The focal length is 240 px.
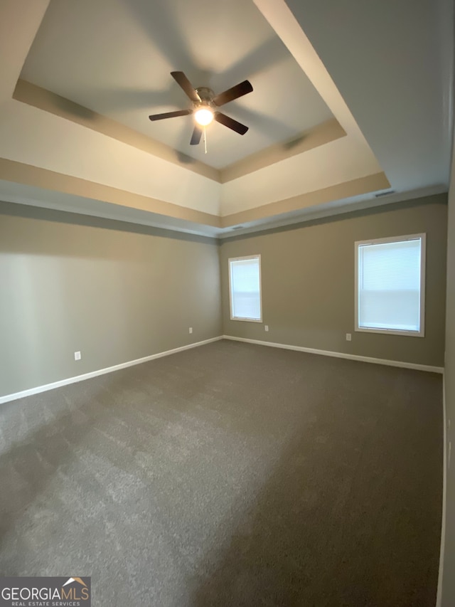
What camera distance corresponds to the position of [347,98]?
65.2 inches

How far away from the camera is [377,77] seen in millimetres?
1478

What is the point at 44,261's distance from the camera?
343 cm

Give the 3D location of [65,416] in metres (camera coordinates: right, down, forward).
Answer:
(-1.83, 1.27, 2.68)

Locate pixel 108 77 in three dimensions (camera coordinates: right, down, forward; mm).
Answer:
(-1124, -2134, 2244)

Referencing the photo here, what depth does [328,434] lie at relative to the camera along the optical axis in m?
2.19

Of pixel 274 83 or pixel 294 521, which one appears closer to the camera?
pixel 294 521

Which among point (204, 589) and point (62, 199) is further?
point (62, 199)

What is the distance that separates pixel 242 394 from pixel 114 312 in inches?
104

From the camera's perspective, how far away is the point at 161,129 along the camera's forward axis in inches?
119

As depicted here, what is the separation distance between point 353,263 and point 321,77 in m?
2.85

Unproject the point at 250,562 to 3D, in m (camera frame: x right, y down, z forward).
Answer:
(0.12, 1.30, 1.20)

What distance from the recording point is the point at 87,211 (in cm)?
377

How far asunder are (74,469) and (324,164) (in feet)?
14.7

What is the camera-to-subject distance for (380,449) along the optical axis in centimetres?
197

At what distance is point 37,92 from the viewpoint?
7.64 ft

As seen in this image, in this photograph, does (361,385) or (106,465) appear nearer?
(106,465)

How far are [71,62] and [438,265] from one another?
15.7 ft

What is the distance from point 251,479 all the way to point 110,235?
4.05 m

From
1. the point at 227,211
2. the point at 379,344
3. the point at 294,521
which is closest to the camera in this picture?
the point at 294,521

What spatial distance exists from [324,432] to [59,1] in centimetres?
389

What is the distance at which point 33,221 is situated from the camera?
3.32 metres

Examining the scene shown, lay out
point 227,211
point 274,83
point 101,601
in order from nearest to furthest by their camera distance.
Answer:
point 101,601 < point 274,83 < point 227,211
